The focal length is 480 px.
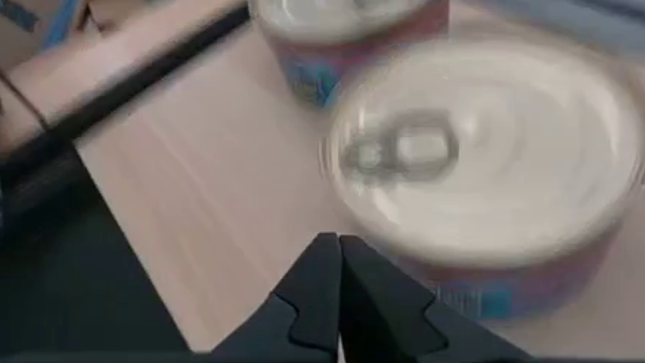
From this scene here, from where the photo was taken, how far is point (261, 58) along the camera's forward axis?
0.827ft

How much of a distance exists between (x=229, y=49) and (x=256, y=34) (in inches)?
0.69

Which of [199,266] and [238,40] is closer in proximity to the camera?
[199,266]

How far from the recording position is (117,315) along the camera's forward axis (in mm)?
227

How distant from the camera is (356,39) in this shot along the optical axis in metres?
0.184

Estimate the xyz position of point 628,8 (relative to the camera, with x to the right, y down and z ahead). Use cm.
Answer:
(94.2, -53.7, 152.2)

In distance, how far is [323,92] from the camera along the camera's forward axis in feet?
0.683

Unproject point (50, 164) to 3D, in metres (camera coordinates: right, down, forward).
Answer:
(-0.175, -0.011, 0.297)

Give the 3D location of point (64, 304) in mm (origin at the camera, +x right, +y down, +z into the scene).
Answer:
(-133, 63, 238)

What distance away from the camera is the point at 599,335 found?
0.454 ft

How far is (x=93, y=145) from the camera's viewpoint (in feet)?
0.795

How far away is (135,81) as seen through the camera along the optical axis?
1.057ft

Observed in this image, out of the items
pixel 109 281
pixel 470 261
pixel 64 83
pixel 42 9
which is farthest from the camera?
pixel 42 9

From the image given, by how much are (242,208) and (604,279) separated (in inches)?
4.82

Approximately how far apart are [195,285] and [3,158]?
214 millimetres

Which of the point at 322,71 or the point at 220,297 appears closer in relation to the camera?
the point at 220,297

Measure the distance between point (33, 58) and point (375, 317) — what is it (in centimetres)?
224.0

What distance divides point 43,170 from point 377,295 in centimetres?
28.7

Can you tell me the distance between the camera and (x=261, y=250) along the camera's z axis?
173mm

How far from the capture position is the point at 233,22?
34.6cm

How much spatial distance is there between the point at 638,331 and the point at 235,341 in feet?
0.409

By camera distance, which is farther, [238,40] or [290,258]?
[238,40]

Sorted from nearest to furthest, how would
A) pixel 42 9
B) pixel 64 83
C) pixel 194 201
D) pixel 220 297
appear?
1. pixel 220 297
2. pixel 194 201
3. pixel 64 83
4. pixel 42 9
